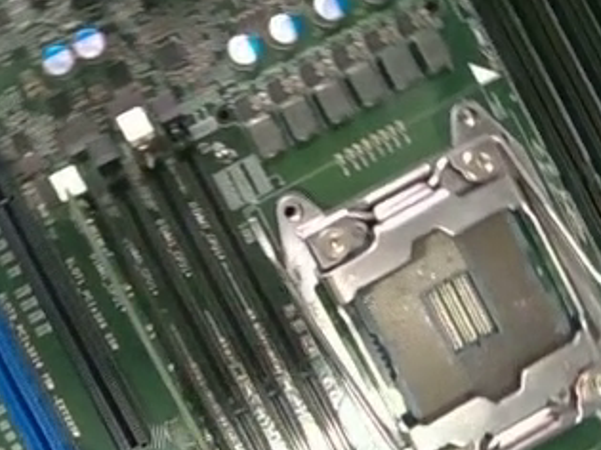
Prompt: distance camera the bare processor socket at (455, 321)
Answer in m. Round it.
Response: Depth: 0.22 metres.

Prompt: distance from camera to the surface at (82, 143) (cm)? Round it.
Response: It's roughly 19 centimetres from the lens.

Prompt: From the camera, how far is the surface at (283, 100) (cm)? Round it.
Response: Roughly 21 centimetres.

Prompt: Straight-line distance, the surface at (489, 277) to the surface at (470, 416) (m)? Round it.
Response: I get 0.04 metres.

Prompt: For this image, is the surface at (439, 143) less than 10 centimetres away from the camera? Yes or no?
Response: No.

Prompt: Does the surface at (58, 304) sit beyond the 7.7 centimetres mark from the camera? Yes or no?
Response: Yes.

